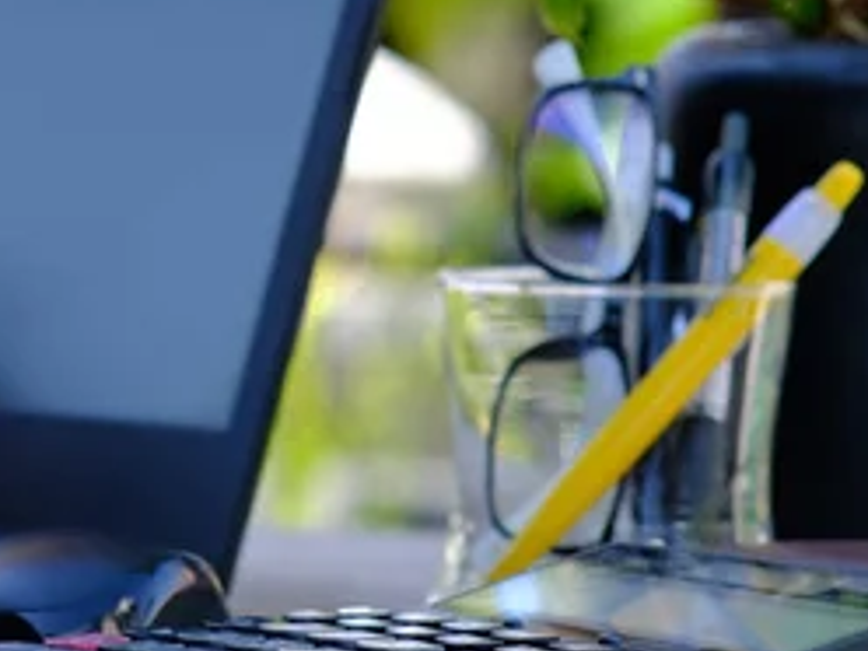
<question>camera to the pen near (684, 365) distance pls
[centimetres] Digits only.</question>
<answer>140.6</answer>
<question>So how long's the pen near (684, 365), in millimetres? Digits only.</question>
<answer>133</answer>
